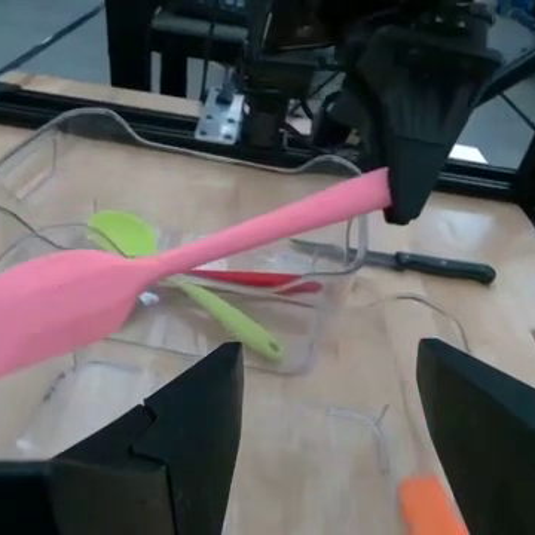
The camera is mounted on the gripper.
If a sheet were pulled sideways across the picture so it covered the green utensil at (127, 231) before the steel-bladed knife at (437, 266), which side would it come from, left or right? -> left
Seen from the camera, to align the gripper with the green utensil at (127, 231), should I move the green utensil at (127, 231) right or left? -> right
